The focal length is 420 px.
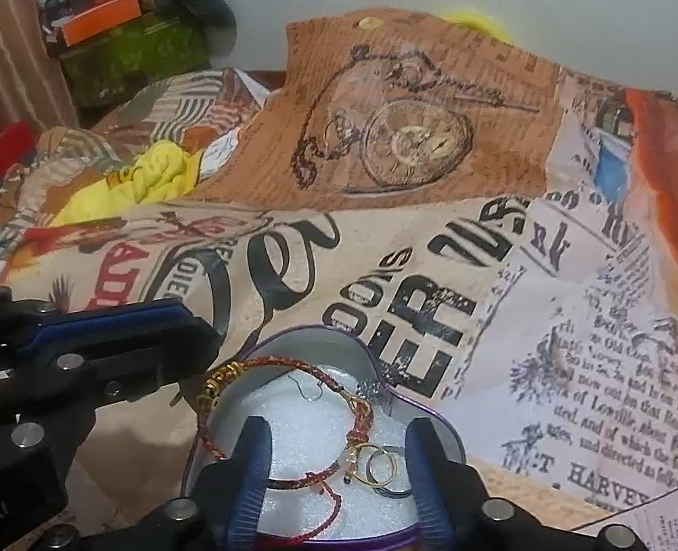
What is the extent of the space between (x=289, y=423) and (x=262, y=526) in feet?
0.164

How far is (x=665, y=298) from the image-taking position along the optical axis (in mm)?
263

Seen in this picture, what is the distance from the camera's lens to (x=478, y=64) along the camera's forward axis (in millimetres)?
478

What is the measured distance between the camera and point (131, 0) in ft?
3.429

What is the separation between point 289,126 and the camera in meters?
0.522

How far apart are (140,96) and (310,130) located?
760mm

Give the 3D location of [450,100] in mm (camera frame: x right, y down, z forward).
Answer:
(135, -215, 465)

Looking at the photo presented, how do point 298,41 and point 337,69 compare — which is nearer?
point 337,69

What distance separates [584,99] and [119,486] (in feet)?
2.355

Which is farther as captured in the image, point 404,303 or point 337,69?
point 337,69

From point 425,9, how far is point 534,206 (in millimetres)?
1138

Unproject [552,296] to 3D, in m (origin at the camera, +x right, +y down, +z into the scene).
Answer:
(0.120, 0.009, 0.213)

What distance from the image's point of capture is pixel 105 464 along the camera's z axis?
16.3 centimetres

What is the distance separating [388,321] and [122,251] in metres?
0.186

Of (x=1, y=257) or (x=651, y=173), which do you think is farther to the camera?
(x=1, y=257)

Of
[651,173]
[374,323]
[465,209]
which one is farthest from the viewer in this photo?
[651,173]

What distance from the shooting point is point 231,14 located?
4.434 ft

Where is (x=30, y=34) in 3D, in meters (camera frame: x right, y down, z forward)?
(-1.201, -1.018, 1.110)

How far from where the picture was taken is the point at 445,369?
0.200m

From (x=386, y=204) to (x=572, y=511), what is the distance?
1.086ft

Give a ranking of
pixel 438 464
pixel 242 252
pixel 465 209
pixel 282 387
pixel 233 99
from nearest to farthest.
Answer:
pixel 438 464
pixel 282 387
pixel 242 252
pixel 465 209
pixel 233 99

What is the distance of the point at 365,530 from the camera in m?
0.114

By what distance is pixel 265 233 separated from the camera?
0.273 meters
